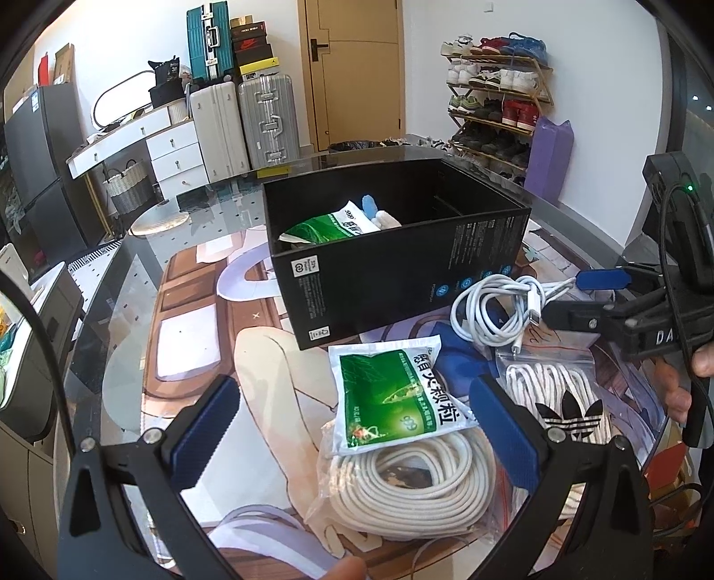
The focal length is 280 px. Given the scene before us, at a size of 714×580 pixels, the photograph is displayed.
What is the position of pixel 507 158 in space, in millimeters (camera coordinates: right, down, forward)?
(861, -783, 1237)

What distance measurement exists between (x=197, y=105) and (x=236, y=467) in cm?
186.1

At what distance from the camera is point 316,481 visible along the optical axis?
0.114 meters

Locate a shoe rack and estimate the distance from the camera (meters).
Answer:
(495, 99), 1.190 meters

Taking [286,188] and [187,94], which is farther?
[187,94]

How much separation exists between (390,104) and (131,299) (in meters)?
2.638

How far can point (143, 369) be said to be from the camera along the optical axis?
160 mm

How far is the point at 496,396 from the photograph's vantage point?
3.40 inches

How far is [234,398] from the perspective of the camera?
98 mm

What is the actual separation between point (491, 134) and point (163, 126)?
205.9cm

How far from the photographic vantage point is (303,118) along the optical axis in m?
1.910

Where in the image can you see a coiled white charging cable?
[495,307]

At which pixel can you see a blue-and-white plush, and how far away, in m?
[372,209], 0.236 m

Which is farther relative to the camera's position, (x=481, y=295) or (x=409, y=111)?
(x=409, y=111)

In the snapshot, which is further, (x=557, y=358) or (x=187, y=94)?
(x=187, y=94)

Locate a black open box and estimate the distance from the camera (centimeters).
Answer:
[392,263], 15.1 centimeters

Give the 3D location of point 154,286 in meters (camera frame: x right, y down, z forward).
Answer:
(-0.217, -0.011, 0.237)

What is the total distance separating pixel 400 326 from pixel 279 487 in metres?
0.128

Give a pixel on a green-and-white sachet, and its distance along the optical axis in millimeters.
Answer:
(330, 222), 195 millimeters

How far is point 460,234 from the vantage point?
15.4 centimetres

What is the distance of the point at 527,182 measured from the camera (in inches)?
45.47

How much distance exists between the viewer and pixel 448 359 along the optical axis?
164 mm
